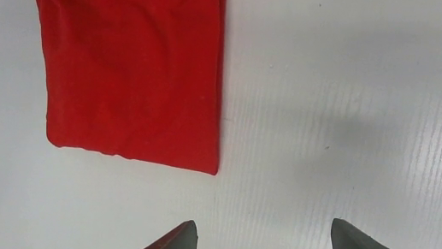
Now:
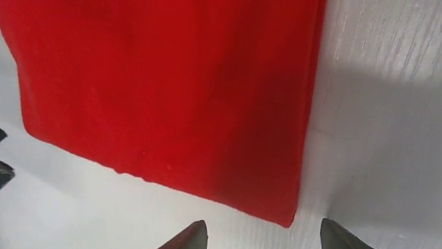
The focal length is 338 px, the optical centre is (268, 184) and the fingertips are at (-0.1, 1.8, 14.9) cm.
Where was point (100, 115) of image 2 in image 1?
[106, 119]
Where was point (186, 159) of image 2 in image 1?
[156, 138]
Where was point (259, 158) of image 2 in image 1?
[196, 132]
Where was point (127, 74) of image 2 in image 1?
[125, 94]
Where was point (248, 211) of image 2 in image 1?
[190, 168]
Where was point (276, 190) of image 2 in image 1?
[206, 150]
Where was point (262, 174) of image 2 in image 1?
[198, 141]
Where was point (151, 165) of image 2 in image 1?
[134, 145]
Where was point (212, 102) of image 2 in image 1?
[171, 102]
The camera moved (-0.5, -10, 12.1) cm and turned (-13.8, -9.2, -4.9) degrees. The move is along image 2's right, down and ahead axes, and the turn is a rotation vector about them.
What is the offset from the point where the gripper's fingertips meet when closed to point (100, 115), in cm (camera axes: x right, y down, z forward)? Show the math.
In image 1: (106, 119)
Lens distortion: small
Without the rotation = (106, 119) rotated by (13.8, 9.2, 4.9) degrees = (168, 24)
Parallax in y = 24 - 115 = -91 px
Pixels from centre = 24 - 184 = -160 px
Depth = (focal length × move down - pixels from centre × move ahead) / parallax = (338 × (-10) - (-160) × 12.1) / (-91) = (-3380 - (-1936)) / (-91) = -1444 / (-91) = 15.9 cm
Right of the camera = (x - centre x) × depth / focal length = (100 - 268) × 15.9 / 338 = -7.9 cm
Down from the camera = (y - centre y) × depth / focal length = (115 - 184) × 15.9 / 338 = -3.2 cm
From the fingertips = (right, down, depth) - fingertips = (-7.9, -3.2, 15.9) - (-0.1, 1.8, 14.9) = (-7.8, -5.0, 1.0) cm
If I closed now, would that point be between the fingertips? no
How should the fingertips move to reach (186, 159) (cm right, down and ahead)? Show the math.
In image 1: (156, 138)
Lens distortion: small
Without the rotation = (156, 138) rotated by (13.8, 9.2, 4.9) degrees = (216, 46)
Parallax in y = 46 - 159 = -113 px
Pixels from centre = 46 - 184 = -138 px
Depth = (focal length × move down - pixels from centre × move ahead) / parallax = (338 × (-10) - (-138) × 12.1) / (-113) = (-3380 - (-1669.8)) / (-113) = -1710.2 / (-113) = 15.1 cm
Right of the camera = (x - centre x) × depth / focal length = (186 - 268) × 15.1 / 338 = -3.7 cm
Down from the camera = (y - centre y) × depth / focal length = (159 - 184) × 15.1 / 338 = -1.1 cm
From the fingertips = (right, down, depth) - fingertips = (-3.7, -1.1, 15.1) - (-0.1, 1.8, 14.9) = (-3.6, -2.9, 0.2) cm
If I closed now, would that point be between the fingertips? no
